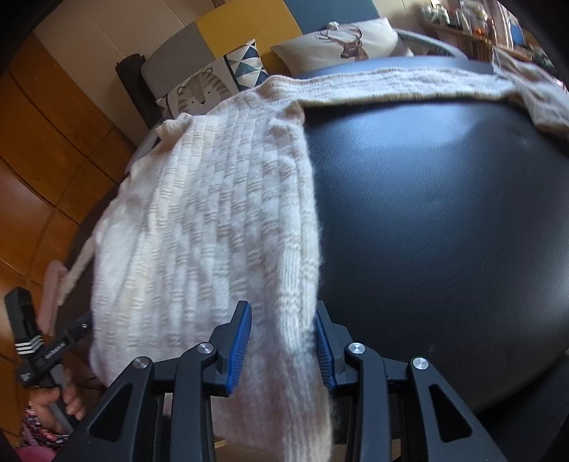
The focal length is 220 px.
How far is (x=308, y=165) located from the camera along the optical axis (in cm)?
18.0

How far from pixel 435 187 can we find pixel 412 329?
0.376ft

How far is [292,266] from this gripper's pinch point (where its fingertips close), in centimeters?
2.7

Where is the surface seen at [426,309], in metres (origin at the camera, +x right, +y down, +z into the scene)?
(0.091, 0.038, 0.112)

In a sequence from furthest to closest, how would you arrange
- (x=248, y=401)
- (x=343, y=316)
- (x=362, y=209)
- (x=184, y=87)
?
(x=184, y=87) → (x=362, y=209) → (x=343, y=316) → (x=248, y=401)

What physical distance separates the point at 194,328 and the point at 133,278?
10.0 cm

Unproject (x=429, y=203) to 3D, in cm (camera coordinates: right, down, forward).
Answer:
(11.6, -3.5, 14.0)

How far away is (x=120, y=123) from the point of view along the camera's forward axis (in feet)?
3.328

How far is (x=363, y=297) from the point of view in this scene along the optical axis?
0.436ft

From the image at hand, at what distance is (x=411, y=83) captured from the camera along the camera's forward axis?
203 millimetres

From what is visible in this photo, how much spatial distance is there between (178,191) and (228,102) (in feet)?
0.791

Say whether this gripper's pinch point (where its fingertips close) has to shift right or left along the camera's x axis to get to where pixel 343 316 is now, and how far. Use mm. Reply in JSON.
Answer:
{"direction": "right", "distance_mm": 39}

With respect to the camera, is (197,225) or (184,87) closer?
(197,225)

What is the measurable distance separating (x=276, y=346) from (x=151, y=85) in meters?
1.213

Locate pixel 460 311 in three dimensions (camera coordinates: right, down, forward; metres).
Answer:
(0.113, 0.040, 0.100)

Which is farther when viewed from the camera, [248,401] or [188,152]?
[188,152]

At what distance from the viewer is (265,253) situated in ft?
0.486

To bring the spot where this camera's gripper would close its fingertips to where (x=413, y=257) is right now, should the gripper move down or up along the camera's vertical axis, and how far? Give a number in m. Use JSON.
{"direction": "up", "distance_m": 0.031}

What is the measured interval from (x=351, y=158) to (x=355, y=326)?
151 mm

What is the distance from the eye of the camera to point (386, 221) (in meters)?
0.149

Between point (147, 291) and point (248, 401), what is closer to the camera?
point (248, 401)

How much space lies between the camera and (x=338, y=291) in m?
0.141

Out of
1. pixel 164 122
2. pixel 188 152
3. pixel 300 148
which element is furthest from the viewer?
pixel 164 122

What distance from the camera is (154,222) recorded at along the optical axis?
0.217 metres

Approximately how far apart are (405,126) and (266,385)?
26.7cm

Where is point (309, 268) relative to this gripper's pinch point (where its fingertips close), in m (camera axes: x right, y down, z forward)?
(0.016, -0.025, 0.004)

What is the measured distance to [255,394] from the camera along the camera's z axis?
0.108 metres
